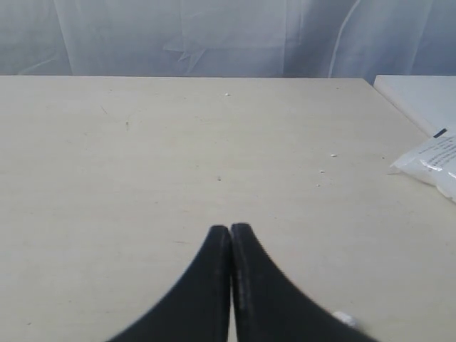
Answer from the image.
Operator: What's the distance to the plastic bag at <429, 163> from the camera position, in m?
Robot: Roughly 0.38 metres.
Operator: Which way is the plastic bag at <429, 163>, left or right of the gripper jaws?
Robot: Right.
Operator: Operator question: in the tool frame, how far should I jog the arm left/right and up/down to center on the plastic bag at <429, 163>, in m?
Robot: 0.22 metres right, 0.07 metres down.
